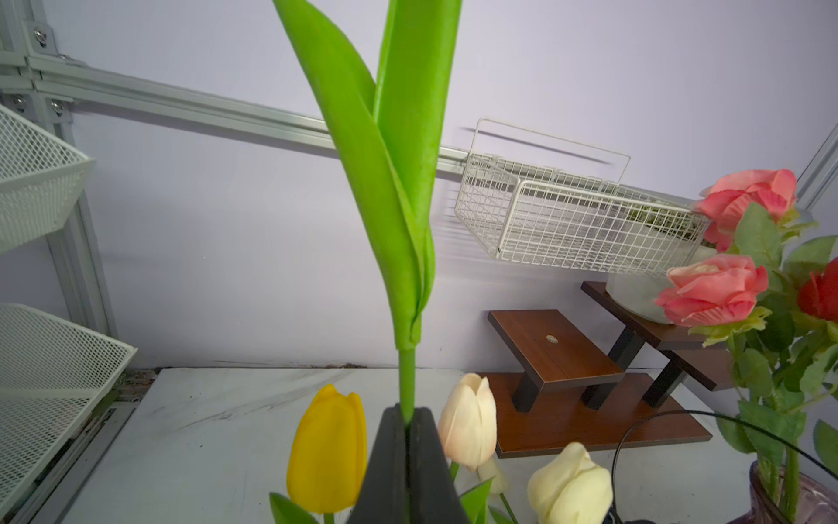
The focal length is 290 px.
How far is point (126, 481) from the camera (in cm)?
34.7
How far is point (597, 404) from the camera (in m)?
0.569
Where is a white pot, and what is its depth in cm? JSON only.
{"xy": [633, 290], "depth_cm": 44.4}
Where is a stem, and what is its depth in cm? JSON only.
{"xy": [406, 355], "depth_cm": 8.1}
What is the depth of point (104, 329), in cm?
43.9
